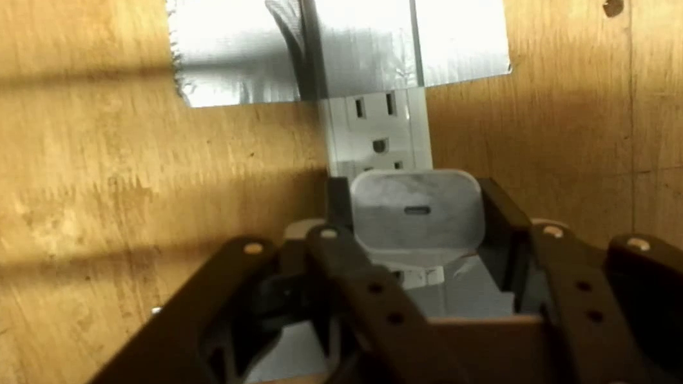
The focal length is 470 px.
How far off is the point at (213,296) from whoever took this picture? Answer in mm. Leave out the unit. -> 98
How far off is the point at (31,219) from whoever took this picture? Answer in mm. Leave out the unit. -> 215
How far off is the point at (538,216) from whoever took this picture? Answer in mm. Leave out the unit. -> 235
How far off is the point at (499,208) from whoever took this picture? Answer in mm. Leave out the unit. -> 144
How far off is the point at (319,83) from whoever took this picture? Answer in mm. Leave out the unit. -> 192
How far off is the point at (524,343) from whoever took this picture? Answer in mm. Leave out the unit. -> 89
